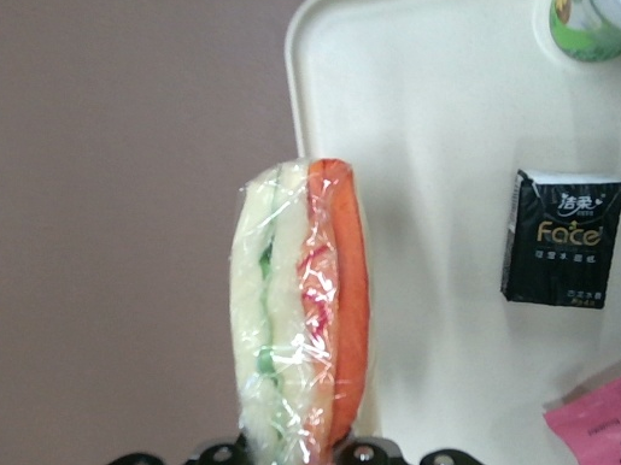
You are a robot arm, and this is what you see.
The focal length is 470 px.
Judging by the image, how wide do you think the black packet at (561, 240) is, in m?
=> 0.054 meters
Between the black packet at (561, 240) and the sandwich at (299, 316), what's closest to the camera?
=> Closer: the sandwich
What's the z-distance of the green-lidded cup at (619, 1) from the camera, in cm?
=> 17.5 centimeters.
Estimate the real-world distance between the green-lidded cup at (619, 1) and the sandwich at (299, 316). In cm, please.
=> Roughly 16.9 centimeters in a straight line.
